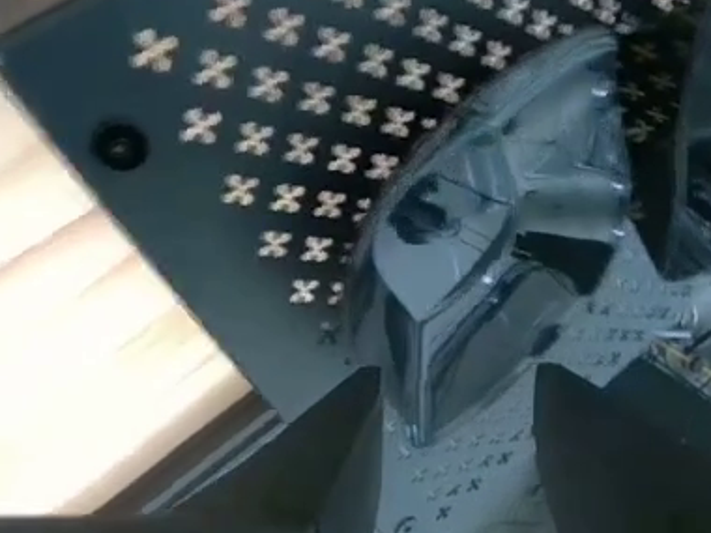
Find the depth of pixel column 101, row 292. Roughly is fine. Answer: 27 cm.
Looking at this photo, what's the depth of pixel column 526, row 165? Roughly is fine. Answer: 16 cm.
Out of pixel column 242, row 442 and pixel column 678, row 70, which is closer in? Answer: Pixel column 678, row 70.
